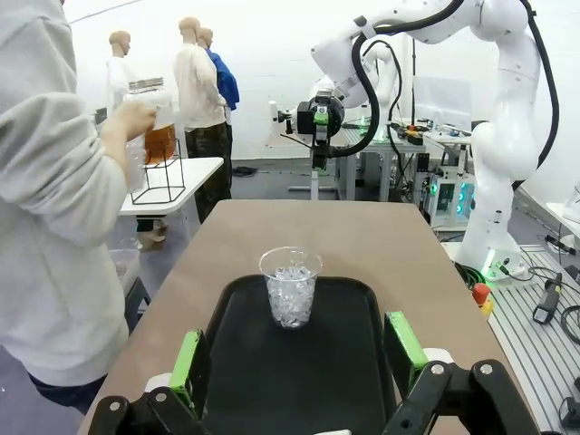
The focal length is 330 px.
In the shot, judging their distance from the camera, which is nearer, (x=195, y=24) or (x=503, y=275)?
(x=503, y=275)

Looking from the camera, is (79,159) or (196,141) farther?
(196,141)

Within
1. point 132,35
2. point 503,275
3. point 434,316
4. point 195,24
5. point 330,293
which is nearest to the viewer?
point 434,316

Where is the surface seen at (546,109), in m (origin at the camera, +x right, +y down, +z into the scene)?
(2.462, -1.235, 2.382)

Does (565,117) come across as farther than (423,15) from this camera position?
Yes

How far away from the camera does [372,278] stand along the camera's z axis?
61.9 cm

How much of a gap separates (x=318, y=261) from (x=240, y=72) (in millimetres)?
3834

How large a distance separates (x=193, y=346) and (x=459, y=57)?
4.59 meters

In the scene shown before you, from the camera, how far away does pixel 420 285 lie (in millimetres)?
598

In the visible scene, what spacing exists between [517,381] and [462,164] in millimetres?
2400

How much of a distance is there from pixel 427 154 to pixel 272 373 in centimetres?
232.5

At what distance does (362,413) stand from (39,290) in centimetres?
46.0

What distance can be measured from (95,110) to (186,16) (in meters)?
2.50

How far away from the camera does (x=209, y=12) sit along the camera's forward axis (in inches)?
128.38

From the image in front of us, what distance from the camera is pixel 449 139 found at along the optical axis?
2.28m

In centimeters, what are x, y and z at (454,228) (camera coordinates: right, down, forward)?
(134.0, -5.0, 256.7)

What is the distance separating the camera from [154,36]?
3339 mm

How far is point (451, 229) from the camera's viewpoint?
2.56 meters

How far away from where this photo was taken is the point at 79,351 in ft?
1.34

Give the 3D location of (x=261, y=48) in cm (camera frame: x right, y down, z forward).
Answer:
(-42.8, -225.7, 352.1)

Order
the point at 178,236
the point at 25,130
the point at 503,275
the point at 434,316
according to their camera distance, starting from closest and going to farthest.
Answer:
1. the point at 25,130
2. the point at 434,316
3. the point at 503,275
4. the point at 178,236

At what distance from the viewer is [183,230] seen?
2.62 m

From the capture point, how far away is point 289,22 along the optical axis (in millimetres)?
3369
